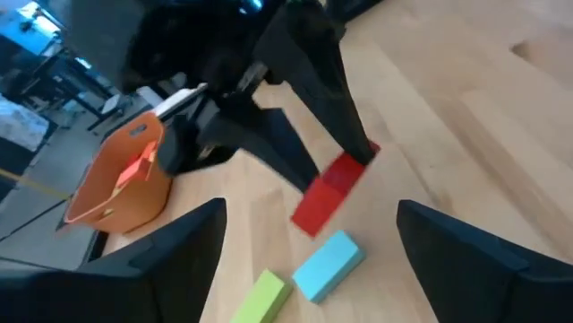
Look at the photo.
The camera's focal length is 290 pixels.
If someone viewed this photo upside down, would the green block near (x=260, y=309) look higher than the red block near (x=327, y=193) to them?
yes
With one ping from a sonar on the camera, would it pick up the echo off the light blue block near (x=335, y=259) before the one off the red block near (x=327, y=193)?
no
